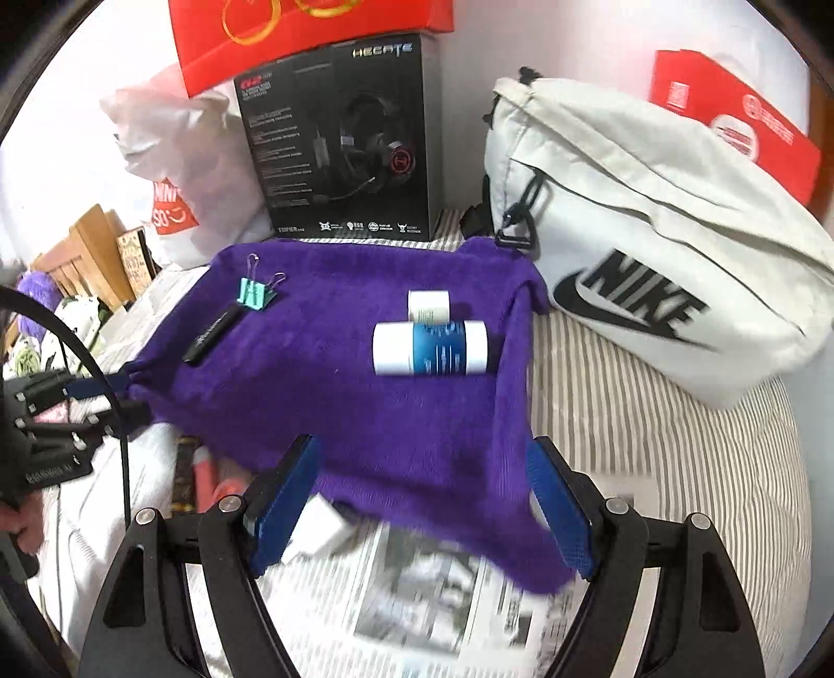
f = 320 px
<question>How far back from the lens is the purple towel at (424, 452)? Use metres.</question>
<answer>0.195 m</answer>
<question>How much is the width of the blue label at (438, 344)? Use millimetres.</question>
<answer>34 mm</answer>
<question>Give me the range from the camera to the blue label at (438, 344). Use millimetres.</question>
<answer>207 mm</answer>
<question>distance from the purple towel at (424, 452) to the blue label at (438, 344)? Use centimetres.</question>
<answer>6.9 cm</answer>
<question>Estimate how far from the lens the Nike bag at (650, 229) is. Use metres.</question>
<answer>0.168 m</answer>
